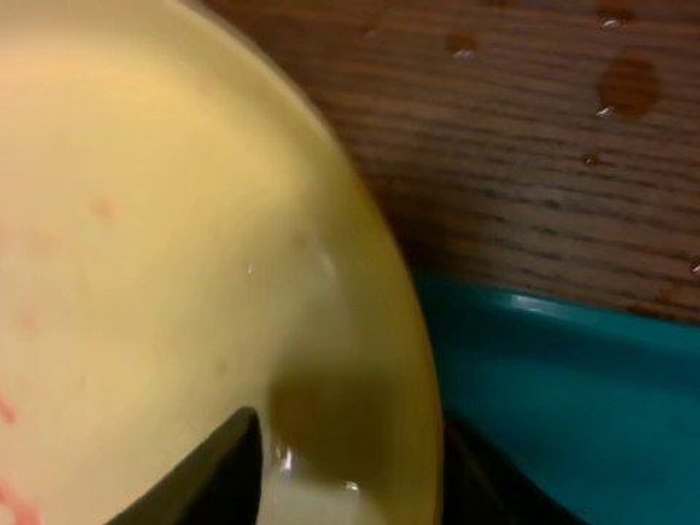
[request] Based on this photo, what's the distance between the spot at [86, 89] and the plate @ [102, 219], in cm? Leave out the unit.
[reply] 2.8
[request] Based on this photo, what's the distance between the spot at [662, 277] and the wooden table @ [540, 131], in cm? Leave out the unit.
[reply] 4.3
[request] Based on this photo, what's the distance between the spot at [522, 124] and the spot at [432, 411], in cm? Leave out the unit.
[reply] 7.0
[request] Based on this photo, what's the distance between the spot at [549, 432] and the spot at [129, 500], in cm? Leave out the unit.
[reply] 9.9
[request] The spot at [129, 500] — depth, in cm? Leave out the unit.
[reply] 11.1
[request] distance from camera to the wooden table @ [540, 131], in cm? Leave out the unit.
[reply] 11.2
